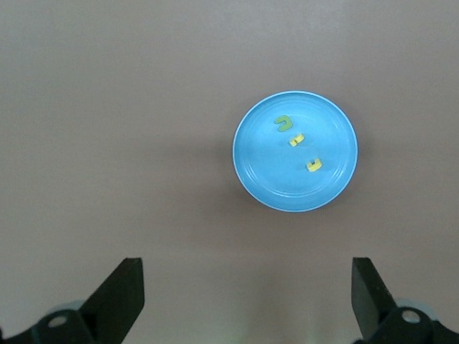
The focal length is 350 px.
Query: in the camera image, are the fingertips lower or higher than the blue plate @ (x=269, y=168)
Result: In the camera image, the fingertips appear lower than the blue plate @ (x=269, y=168).
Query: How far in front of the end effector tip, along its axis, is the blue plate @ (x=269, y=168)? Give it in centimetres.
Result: About 41.7 cm along the axis.
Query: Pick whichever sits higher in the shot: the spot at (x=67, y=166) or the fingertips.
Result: The spot at (x=67, y=166) is higher in the shot.
